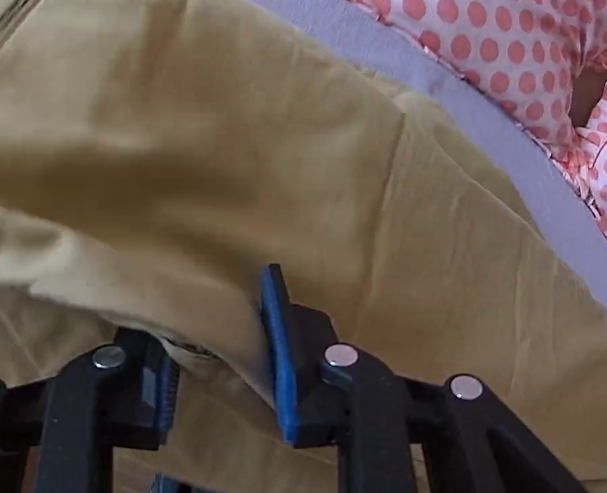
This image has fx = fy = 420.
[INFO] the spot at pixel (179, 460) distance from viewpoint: 4.4 inches.
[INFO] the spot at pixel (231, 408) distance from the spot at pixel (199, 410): 0.4 inches.
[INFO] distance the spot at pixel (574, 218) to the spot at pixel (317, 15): 15.8 inches.
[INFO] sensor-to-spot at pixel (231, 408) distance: 4.7 inches.
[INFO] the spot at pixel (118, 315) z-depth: 3.5 inches.
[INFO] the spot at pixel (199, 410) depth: 4.6 inches.
